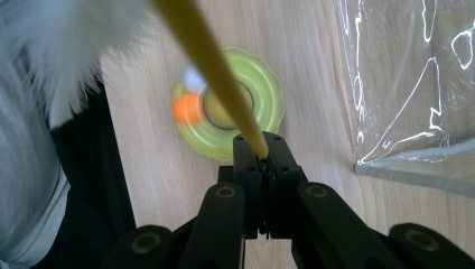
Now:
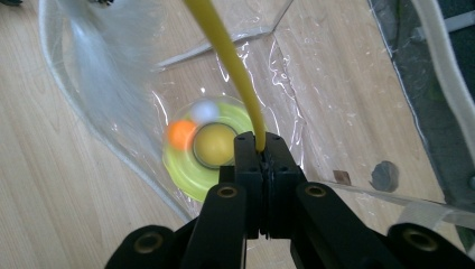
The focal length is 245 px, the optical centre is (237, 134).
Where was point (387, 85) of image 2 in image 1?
out of view
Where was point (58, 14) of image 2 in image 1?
out of view
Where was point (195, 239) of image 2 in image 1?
on the gripper
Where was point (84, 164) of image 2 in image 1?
[247, 32]
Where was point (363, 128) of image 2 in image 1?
out of view
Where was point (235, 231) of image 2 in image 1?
on the gripper
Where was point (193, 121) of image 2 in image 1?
moved
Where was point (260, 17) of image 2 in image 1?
out of view
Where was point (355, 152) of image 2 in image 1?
out of view
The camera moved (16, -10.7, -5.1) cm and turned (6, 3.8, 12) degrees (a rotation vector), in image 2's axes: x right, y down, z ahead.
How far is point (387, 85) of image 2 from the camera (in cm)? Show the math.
In image 1: out of view, so can't triangulate
Depth by eye ≈ 37.8 cm
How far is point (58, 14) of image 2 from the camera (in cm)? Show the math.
In image 1: out of view, so can't triangulate
Depth by eye ≈ 29.2 cm
